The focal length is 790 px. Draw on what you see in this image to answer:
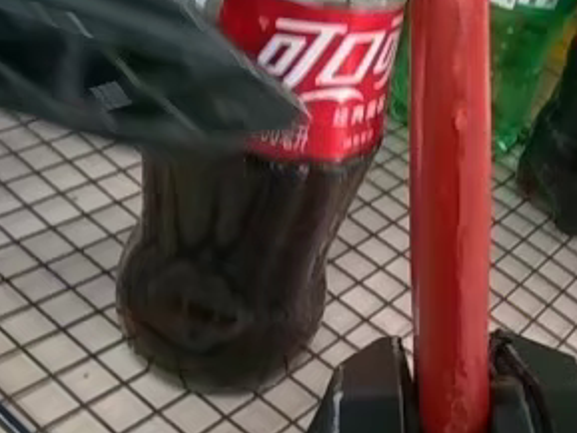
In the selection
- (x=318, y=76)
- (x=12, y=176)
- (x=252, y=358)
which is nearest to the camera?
(x=318, y=76)

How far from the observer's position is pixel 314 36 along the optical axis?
0.154 metres

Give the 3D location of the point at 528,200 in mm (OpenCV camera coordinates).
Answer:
(100, -7, 324)

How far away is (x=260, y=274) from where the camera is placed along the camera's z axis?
0.616ft

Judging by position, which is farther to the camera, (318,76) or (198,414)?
(198,414)

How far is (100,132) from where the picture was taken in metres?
0.149

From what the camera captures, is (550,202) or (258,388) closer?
(258,388)

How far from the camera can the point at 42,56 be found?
0.139 meters

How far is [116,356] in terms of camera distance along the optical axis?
213 mm

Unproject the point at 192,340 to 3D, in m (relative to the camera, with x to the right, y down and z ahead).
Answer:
(-0.024, 0.031, 0.200)

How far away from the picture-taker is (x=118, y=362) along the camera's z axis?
0.212 meters

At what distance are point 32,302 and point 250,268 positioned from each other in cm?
7.2

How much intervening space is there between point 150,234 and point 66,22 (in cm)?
6.9

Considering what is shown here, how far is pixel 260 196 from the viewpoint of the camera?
0.172m

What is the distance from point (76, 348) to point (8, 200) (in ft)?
0.213

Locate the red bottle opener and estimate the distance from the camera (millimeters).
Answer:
(450, 170), 69 millimeters

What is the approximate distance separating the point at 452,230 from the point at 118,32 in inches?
3.42

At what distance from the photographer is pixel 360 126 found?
16.8 cm
